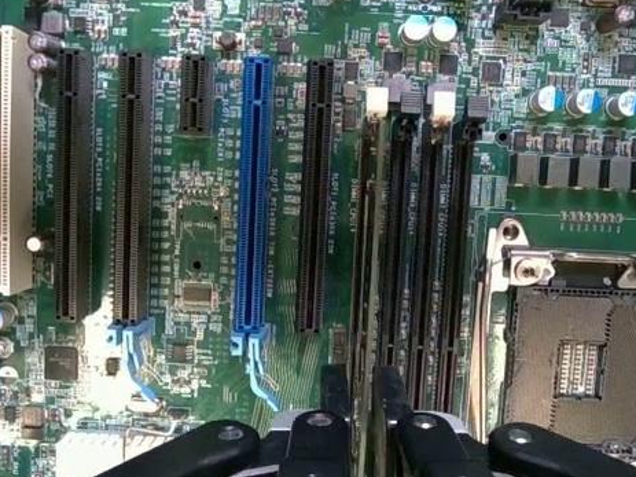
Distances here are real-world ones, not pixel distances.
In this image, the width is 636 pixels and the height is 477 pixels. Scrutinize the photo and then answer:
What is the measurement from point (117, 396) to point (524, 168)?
0.160 meters

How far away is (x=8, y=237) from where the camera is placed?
0.170 metres

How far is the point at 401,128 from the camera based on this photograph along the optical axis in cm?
17.1

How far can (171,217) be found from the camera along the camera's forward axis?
0.184 m

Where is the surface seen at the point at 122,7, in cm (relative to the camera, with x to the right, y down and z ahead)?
(-6.5, -7.7, 17.7)

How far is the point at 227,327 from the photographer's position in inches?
7.40

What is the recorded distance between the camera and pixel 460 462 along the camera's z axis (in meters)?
0.093

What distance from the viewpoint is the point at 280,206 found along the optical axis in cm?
18.4

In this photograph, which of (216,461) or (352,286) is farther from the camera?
(352,286)

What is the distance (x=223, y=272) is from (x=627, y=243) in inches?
5.50

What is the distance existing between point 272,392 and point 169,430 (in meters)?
0.039

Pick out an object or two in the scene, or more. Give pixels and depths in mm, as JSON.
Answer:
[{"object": "ram", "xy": [361, 352], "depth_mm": 186}, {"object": "square silver CPU socket", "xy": [585, 352], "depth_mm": 188}]

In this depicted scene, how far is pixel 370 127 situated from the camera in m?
0.178

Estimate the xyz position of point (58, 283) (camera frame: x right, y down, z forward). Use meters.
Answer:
(-0.085, 0.015, 0.176)

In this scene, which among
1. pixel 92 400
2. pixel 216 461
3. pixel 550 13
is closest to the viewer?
pixel 216 461

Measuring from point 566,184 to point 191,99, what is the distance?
0.126m

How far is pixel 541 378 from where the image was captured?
0.619ft

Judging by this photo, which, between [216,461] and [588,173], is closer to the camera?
[216,461]
